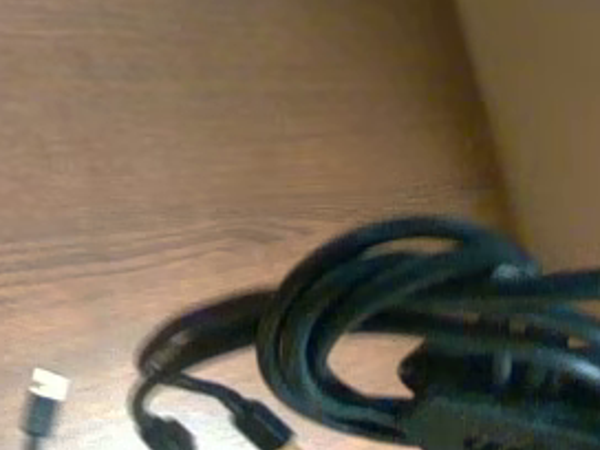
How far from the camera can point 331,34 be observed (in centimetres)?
73.5

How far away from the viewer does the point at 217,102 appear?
0.600 m

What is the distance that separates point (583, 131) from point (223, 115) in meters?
0.467

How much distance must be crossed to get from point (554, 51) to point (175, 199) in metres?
0.541

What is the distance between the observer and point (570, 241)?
89.7 cm

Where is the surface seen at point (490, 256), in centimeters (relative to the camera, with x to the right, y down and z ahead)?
(4.0, 0.7, 16.1)

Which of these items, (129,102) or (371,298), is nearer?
(371,298)

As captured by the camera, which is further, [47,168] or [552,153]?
[552,153]

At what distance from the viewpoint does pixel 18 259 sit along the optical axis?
0.444m

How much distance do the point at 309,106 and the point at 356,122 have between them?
0.224 ft

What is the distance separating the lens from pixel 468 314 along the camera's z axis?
0.168 metres

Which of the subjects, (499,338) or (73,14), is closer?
(499,338)

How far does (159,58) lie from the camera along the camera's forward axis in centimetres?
56.5

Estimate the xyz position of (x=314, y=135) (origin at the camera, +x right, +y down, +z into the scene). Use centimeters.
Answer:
(1.0, -8.4, 68.3)

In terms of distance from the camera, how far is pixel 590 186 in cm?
87.4

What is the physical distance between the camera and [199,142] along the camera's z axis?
22.71 inches

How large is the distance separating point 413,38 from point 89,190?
1.591ft
